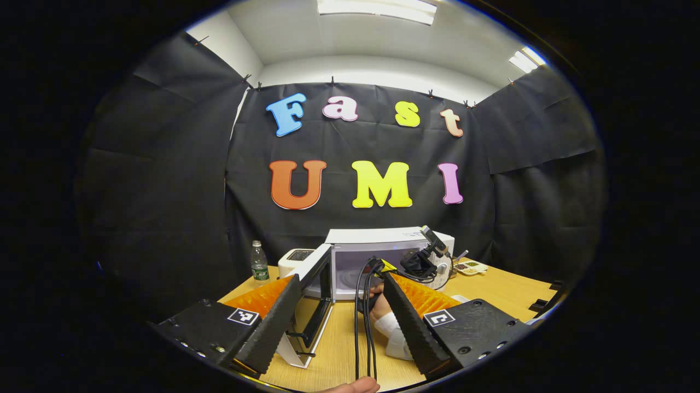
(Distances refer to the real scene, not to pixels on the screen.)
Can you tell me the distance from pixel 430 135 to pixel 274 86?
1.171 m

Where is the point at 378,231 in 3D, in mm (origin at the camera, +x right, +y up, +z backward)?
(116, -138, -631)

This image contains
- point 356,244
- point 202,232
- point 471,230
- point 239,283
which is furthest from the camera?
point 471,230

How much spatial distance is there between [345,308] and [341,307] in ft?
0.051

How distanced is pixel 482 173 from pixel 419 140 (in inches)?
21.27

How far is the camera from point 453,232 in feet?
2.972

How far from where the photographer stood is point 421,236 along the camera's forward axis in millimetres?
505

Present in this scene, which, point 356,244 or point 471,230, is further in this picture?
point 471,230

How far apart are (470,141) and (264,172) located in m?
1.402

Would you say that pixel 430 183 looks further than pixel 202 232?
Yes

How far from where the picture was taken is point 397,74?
1.036 metres

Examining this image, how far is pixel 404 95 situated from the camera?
1008 millimetres

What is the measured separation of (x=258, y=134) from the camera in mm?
876

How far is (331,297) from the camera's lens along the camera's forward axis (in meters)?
0.436

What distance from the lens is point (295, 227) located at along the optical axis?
851 millimetres

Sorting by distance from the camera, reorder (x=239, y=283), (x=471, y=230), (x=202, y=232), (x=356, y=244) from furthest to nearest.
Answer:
(x=471, y=230) > (x=239, y=283) > (x=202, y=232) > (x=356, y=244)

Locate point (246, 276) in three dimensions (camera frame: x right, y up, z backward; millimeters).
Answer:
(-579, -507, -790)

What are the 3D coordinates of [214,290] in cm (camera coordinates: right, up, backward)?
(-69.4, -54.4, -59.0)

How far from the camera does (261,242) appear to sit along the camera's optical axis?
0.823 meters

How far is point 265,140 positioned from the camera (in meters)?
0.887

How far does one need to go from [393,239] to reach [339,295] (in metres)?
0.257

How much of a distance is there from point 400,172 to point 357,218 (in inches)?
14.92
